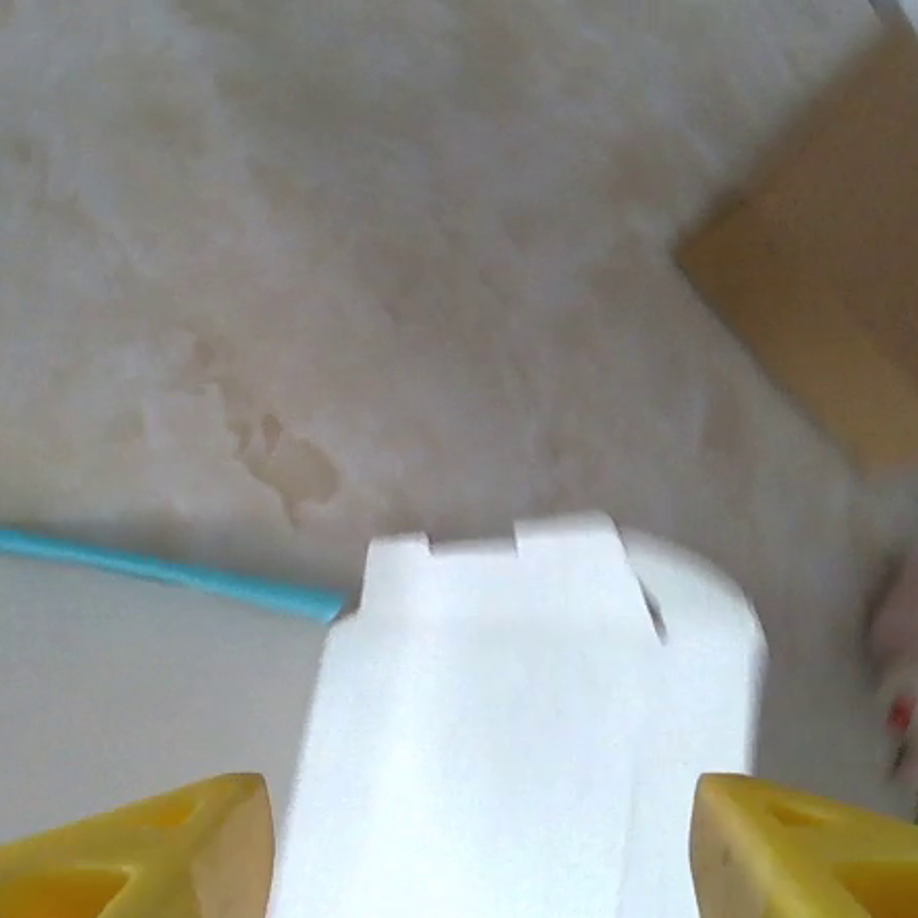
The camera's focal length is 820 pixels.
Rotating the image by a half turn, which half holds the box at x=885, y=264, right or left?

left

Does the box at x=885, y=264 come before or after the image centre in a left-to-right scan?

after

